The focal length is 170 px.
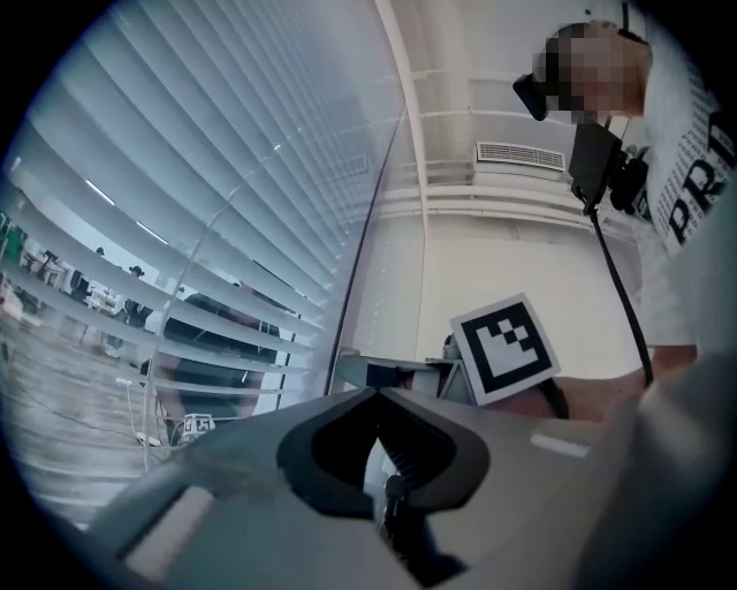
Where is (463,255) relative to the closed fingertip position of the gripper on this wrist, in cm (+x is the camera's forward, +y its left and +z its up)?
(156.9, -95.7, 48.7)

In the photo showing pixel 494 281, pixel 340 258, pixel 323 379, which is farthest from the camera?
pixel 494 281

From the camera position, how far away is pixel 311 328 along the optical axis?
18.9 cm

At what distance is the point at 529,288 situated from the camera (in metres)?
1.37

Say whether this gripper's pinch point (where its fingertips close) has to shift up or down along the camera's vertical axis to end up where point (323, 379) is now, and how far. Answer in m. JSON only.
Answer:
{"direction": "down", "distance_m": 0.042}

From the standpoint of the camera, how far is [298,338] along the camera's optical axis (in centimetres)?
17.5

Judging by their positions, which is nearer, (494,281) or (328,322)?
(328,322)

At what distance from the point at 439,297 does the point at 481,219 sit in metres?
1.22

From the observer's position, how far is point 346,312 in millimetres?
215

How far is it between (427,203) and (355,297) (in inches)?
69.29

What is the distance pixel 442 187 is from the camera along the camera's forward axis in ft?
4.70

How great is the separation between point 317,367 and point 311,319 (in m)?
0.06

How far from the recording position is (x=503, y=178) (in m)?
1.24

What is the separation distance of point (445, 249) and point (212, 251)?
1.94 metres

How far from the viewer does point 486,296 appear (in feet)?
4.79

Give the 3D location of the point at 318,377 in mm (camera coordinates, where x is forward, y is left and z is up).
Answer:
(184, 61, -93)

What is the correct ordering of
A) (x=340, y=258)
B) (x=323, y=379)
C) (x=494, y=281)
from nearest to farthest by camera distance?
1. (x=323, y=379)
2. (x=340, y=258)
3. (x=494, y=281)

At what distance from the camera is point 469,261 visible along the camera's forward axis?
1638 millimetres

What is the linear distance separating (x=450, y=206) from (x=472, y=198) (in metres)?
0.24

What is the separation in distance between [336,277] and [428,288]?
1509mm

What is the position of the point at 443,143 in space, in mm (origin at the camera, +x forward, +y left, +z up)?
(1499, -814, 1728)

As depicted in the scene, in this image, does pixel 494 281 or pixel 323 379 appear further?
pixel 494 281

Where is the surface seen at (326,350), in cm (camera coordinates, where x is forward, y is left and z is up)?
(19.4, 5.3, -6.4)

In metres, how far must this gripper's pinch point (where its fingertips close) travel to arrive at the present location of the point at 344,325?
0.11

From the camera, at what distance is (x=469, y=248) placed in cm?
169.5

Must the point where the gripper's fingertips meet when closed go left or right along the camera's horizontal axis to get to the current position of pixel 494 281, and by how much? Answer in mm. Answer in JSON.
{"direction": "right", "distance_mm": 1193}
